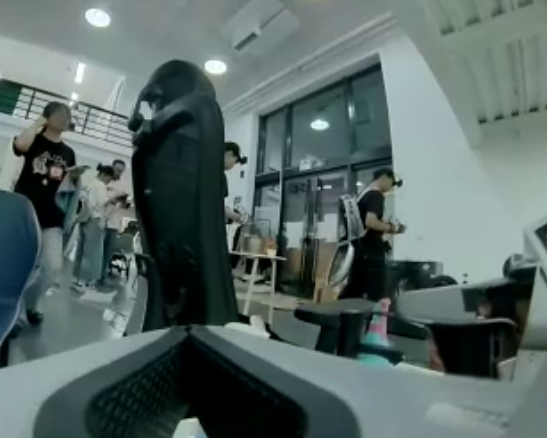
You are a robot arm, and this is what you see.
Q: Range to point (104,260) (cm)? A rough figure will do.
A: 274 centimeters
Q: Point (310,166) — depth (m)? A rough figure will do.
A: 5.46 meters
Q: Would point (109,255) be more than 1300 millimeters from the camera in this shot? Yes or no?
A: yes
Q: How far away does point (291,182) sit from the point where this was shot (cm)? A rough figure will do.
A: 580 centimeters
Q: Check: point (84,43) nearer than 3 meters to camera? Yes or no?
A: no
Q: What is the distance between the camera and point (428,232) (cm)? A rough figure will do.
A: 375 centimeters
